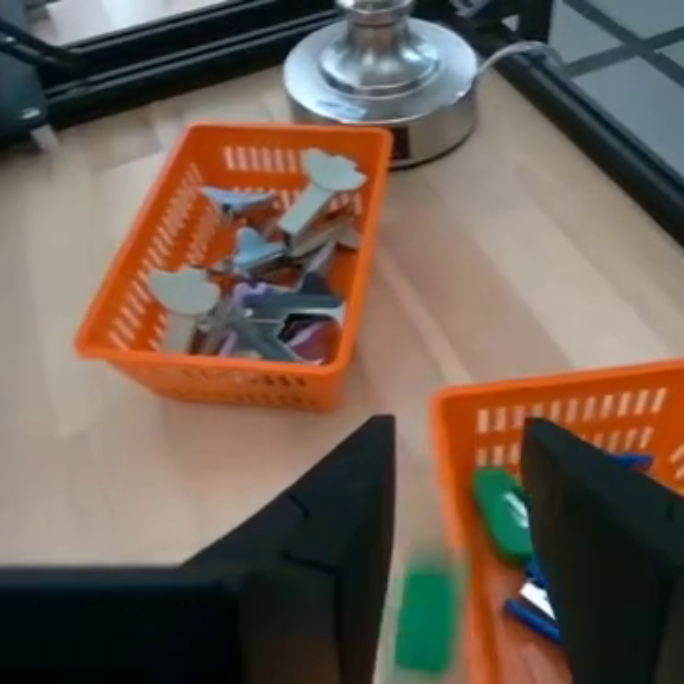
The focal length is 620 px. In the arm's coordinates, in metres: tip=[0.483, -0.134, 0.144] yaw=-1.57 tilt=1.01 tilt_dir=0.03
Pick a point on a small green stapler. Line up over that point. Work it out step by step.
Small green stapler: pixel (424, 618)
Where the gripper would land: (457, 633)
Gap right in the image ≈ -0.012 m
Gap up in the image ≈ 0.005 m
Image right, in the arm's axes = (cos(yaw), sin(yaw)) = (cos(-1.57), sin(-1.57)) = (0.001, -1.000)
Image up, in the arm's axes = (-sin(yaw), cos(yaw)) = (1.000, 0.001)
Move = gap right · image right + gap up · image up = -0.012 · (0.001, -1.000) + 0.005 · (1.000, 0.001) = (0.005, 0.012) m
Goal = tip + move = (0.483, -0.134) + (0.005, 0.012) = (0.488, -0.122) m
Distance to move = √(0.005² + 0.012²) = 0.013 m
Lined up before moving (within 0.02 m)? 0.013 < 0.02, so yes
